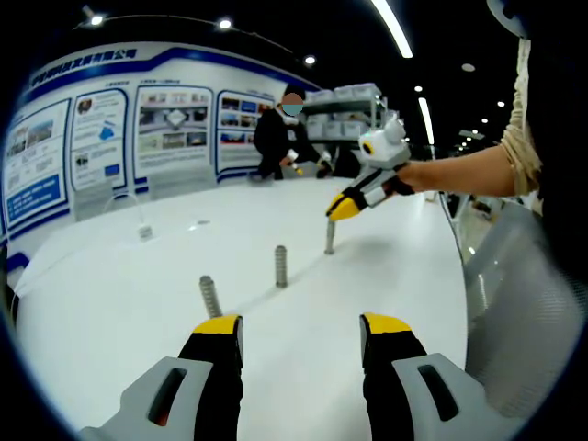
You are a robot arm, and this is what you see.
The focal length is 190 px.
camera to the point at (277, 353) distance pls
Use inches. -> ~6.0 in
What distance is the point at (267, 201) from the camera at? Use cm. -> ~75.0 cm
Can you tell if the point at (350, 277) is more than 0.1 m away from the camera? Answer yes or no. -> yes
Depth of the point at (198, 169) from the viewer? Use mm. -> ~1033 mm
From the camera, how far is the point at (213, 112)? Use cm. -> ~189.4 cm
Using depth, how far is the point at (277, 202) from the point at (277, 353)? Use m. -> ~0.612 m
